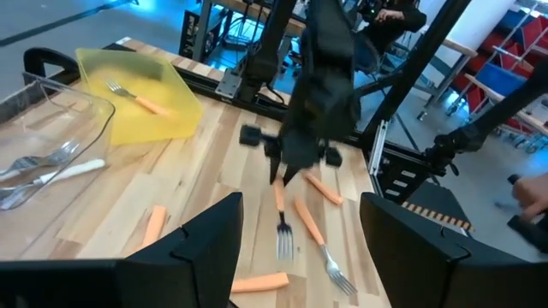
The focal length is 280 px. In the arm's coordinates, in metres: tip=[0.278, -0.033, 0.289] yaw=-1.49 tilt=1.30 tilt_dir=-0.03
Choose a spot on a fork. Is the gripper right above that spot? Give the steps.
Fork: at (336, 275)
Where the gripper would land: below the image
Gap right in the image ≈ 0.200 m
Gap up in the image ≈ 0.169 m
Image right, in the arm's axes = (cos(yaw), sin(yaw)) = (cos(-1.49), sin(-1.49)) = (0.081, -0.997)
Image up, in the arm's axes = (-sin(yaw), cos(yaw)) = (0.997, 0.081)
Move = gap right × image right + gap up × image up = 0.200 × (0.081, -0.997) + 0.169 × (0.997, 0.081) = (0.185, -0.186) m
Goal = tip + move = (0.278, -0.033) + (0.185, -0.186) = (0.463, -0.219) m
Distance to move = √(0.185² + (-0.186)²) = 0.262 m
Lined up (within 0.02 m)? 0.262 ≥ 0.02, so no
